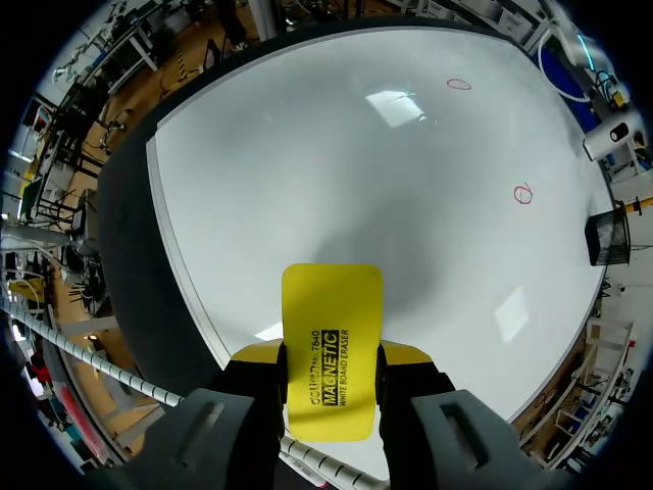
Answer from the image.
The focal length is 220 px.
Question: how far away is the eraser at 329,342 from the camera in this shot
A rough figure will do. Write numbers in words.
Answer: Three inches.

Question: what depth is the spot at pixel 293,261 at
A rough figure will do. Write numbers in words.
Answer: Six inches.

Question: How far does the spot at pixel 371,85 lie from the point of view of this shot? A rough figure will do. Write numbers in words.
Answer: Seven inches.

Question: closest to cam between the spot at pixel 195,410 and the spot at pixel 221,349?
Answer: The spot at pixel 195,410.

Question: Estimate the camera's range to the spot at pixel 446,356. A rough figure will do. Write numbers in words.
Answer: Six inches.

